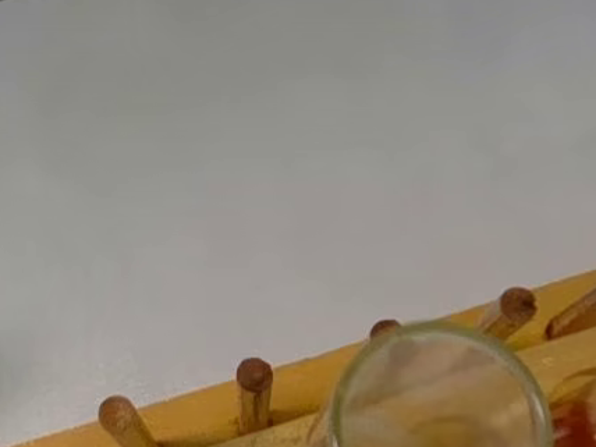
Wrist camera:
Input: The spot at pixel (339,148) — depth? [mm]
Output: 295 millimetres.
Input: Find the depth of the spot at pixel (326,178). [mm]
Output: 291 millimetres.
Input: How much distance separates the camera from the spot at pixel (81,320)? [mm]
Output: 269 millimetres.
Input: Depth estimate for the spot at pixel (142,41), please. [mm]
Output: 309 millimetres.
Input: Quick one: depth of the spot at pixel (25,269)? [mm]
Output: 275 millimetres.
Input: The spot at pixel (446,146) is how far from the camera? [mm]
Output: 296 millimetres.
